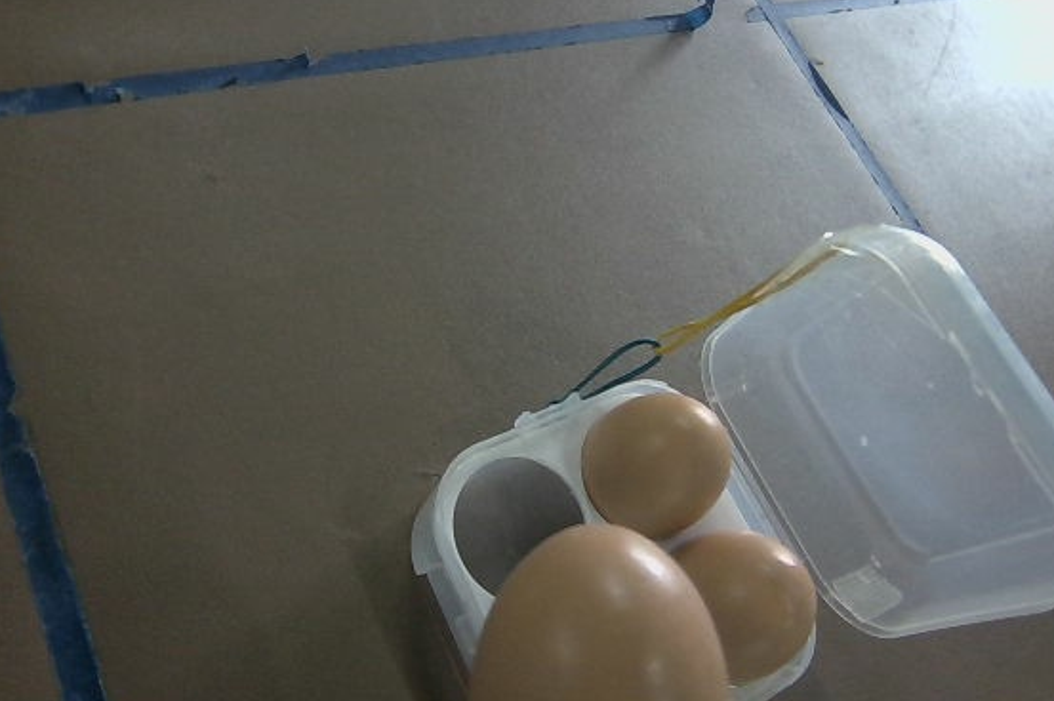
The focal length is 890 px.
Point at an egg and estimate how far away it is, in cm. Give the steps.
Position in the image: (599, 656)
Endpoints: (481, 637), (715, 637)
Apparent size = 715 - 481 = 234 px
True size ≈ 4.0 cm
Distance = focal length · true size / apparent size = 890 · 4.0 / 234 = 15.2 cm
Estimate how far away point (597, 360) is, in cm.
33.5
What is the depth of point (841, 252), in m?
0.233
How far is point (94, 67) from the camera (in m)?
0.312
